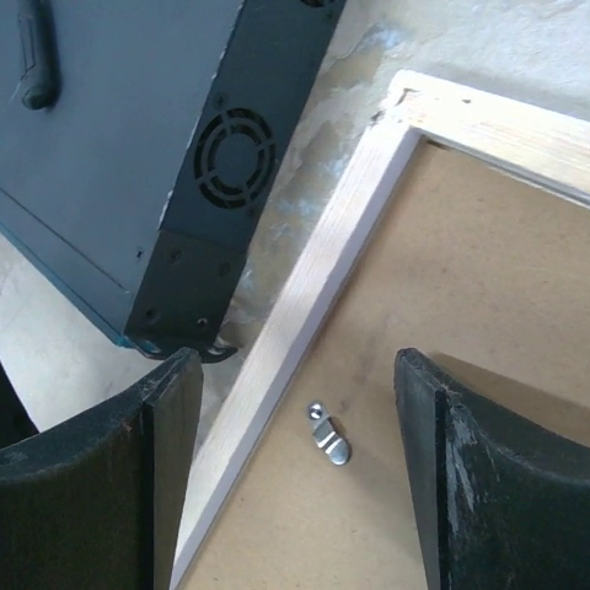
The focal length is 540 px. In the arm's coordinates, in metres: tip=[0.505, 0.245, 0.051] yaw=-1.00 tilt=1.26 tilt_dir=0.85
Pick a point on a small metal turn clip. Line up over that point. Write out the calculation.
Small metal turn clip: at (331, 441)
Spot straight below the gripper: (348, 367)
Gap right in the image ~ -0.007 m
Gap up in the image ~ -0.023 m
Image right, in the arm's axes = (cos(yaw), sin(yaw)) = (cos(-1.00), sin(-1.00)) = (0.540, -0.841)
Image up, in the arm's axes = (-sin(yaw), cos(yaw)) = (0.841, 0.540)
Move = gap right * image right + gap up * image up = -0.007 * (0.540, -0.841) + (-0.023) * (0.841, 0.540) = (-0.023, -0.007) m
Goal = tip + move = (0.505, 0.245) + (-0.023, -0.007) = (0.482, 0.238) m
Distance to move = sqrt((-0.023)**2 + (-0.007)**2) = 0.024 m
Lined up before the move (within 0.02 m)? 0.024 >= 0.02, so no
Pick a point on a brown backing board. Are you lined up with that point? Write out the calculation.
Brown backing board: at (502, 282)
Spot straight below the gripper: (348, 367)
Gap right in the image ~ 0.051 m
Gap up in the image ~ 0.018 m
Image right, in the arm's axes = (cos(yaw), sin(yaw)) = (cos(-1.00), sin(-1.00)) = (0.540, -0.841)
Image up, in the arm's axes = (-sin(yaw), cos(yaw)) = (0.841, 0.540)
Move = gap right * image right + gap up * image up = 0.051 * (0.540, -0.841) + 0.018 * (0.841, 0.540) = (0.043, -0.033) m
Goal = tip + move = (0.505, 0.245) + (0.043, -0.033) = (0.548, 0.212) m
Distance to move = sqrt(0.043**2 + (-0.033)**2) = 0.054 m
Lined up (within 0.02 m)? 0.054 >= 0.02, so no
